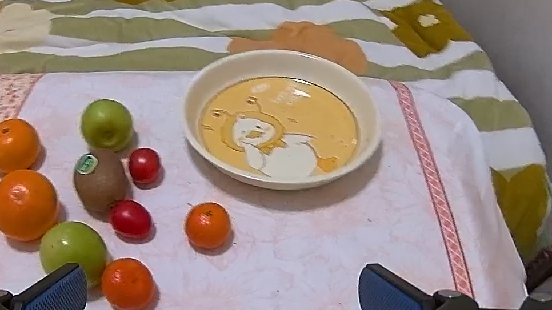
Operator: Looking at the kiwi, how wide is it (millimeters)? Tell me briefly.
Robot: Best guess: 47 mm.
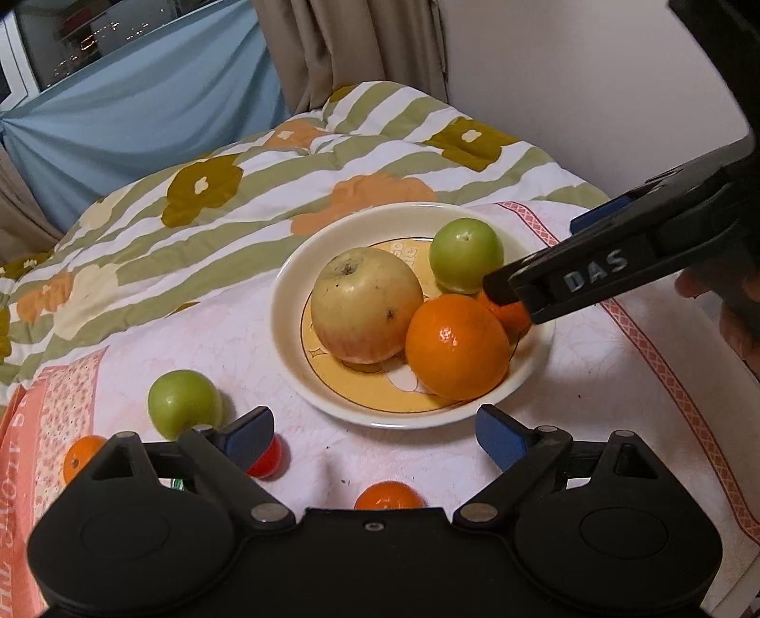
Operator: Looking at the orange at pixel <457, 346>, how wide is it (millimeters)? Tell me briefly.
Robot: Best guess: 60 mm.
